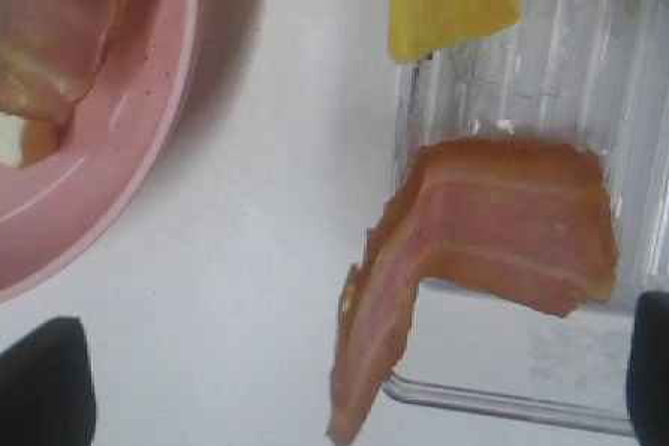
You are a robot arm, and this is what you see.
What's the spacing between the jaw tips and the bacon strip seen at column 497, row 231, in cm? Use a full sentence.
The Euclidean distance from the gripper fingertips to the bacon strip seen at column 497, row 231 is 10.1 centimeters.

